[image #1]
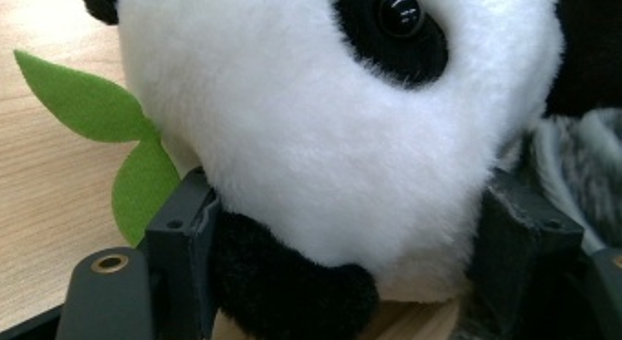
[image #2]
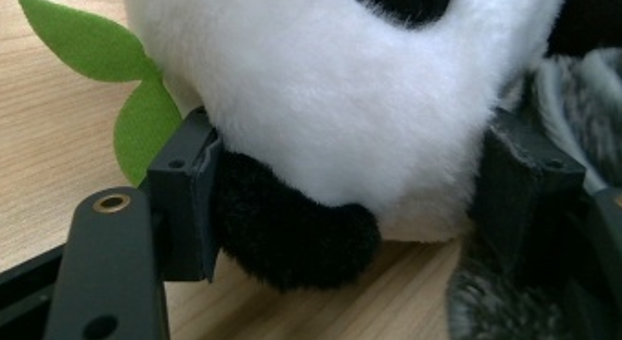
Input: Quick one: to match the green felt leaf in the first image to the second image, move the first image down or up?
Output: Up
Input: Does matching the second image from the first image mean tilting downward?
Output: Yes
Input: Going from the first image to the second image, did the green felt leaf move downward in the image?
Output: No
